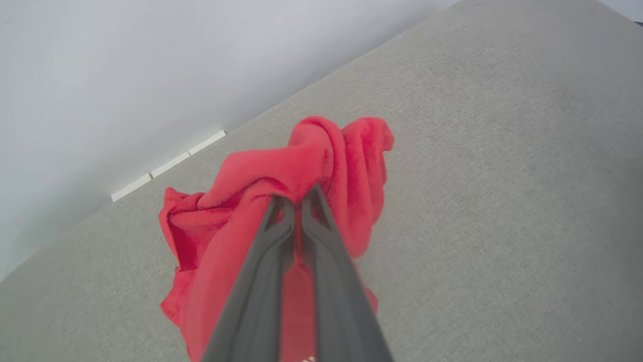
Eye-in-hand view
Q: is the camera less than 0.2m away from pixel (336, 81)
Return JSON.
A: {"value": false}
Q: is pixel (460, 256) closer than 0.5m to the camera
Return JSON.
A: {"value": true}
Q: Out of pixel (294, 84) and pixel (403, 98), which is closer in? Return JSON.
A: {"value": "pixel (403, 98)"}
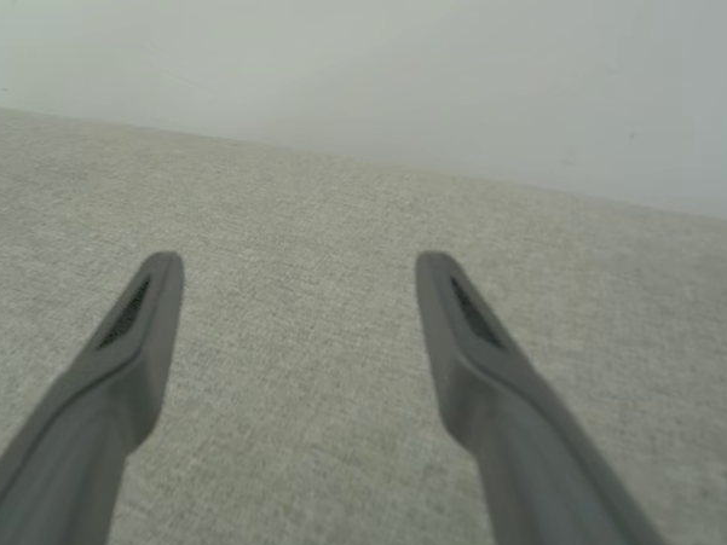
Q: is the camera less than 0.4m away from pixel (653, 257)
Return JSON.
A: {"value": true}
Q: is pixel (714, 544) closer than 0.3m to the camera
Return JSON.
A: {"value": true}
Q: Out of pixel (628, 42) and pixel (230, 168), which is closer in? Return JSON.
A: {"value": "pixel (230, 168)"}
